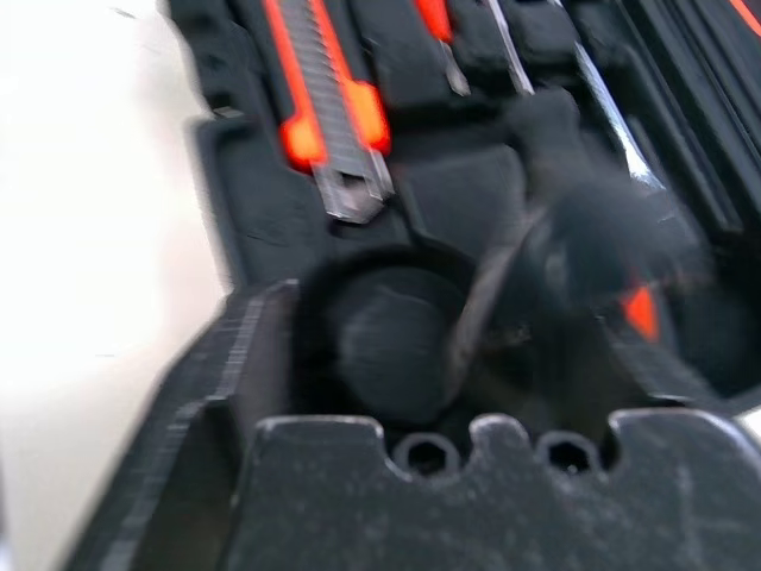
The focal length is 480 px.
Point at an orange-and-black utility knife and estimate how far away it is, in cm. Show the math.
Pixel: (334, 130)
Opposite edges: (287, 115), (379, 101)
Apparent size = √((379 − 287)² + (115 − 101)²) = 93 px
Physical size ≈ 2.7 cm
Distance from the camera = focal length × physical size ÷ apparent size = 480 × 2.7 ÷ 93 = 13.9 cm
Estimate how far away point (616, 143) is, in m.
0.144
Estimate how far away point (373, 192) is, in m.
0.130
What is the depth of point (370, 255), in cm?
12.4
